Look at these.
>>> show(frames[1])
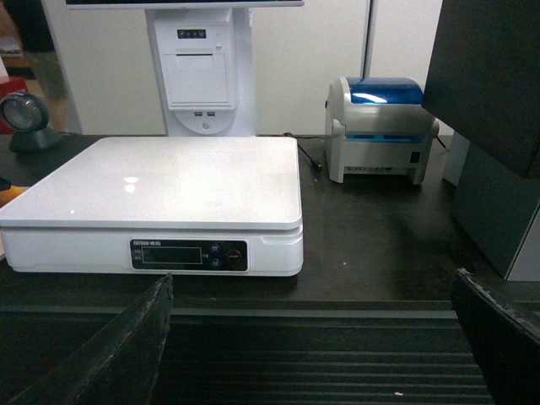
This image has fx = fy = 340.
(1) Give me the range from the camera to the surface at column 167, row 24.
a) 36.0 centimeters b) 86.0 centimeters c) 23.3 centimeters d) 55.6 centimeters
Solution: d)
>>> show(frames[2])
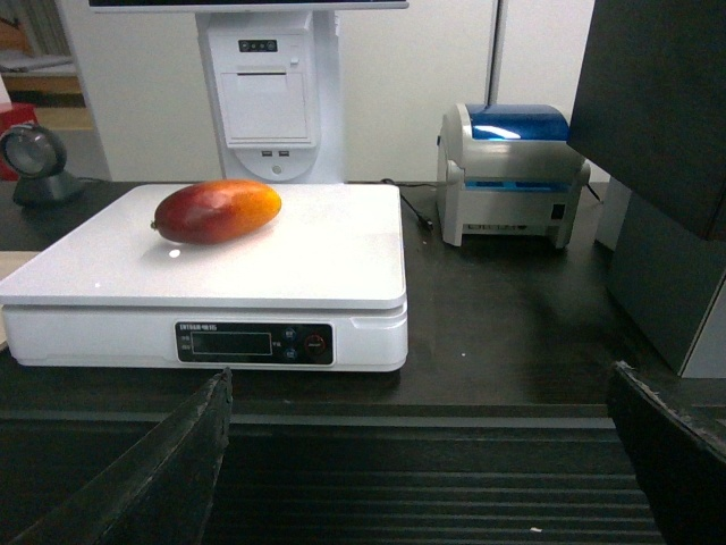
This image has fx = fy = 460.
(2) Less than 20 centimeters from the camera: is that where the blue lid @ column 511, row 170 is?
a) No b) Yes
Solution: a)
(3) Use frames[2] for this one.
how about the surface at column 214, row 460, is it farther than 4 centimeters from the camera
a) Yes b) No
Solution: a)
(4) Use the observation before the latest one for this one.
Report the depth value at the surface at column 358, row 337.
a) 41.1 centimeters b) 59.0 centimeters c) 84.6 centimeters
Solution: a)
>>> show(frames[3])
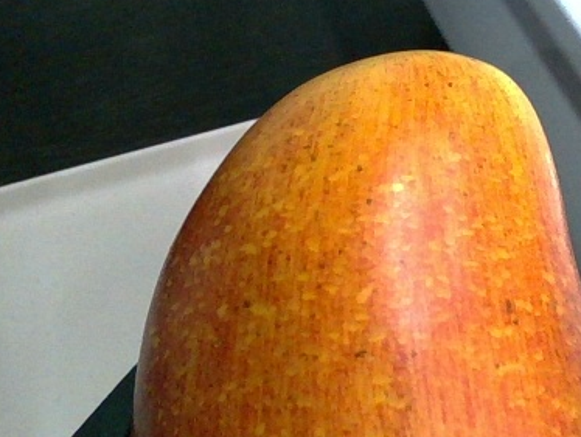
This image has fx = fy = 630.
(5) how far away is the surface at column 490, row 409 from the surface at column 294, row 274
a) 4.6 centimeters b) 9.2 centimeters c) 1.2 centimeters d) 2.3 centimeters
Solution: d)
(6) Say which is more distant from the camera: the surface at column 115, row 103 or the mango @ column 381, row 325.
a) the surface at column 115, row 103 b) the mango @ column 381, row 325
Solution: a)
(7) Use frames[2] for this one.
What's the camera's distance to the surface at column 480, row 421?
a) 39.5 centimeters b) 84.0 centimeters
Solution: a)
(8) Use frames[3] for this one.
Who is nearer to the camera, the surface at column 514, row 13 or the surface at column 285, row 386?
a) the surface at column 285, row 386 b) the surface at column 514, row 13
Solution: a)
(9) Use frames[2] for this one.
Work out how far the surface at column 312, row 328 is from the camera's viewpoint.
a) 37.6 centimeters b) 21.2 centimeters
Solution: a)
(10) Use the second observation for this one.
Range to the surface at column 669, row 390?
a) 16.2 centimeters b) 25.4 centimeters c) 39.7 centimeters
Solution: c)
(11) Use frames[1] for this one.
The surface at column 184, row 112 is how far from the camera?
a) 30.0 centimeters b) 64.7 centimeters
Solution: b)
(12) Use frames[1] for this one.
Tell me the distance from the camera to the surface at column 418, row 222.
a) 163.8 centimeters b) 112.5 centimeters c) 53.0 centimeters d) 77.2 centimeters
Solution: c)
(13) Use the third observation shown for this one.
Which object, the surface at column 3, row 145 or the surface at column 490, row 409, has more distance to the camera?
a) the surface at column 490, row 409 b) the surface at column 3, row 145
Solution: b)
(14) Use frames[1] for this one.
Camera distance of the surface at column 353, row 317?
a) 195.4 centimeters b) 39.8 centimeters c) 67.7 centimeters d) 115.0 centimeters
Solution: b)
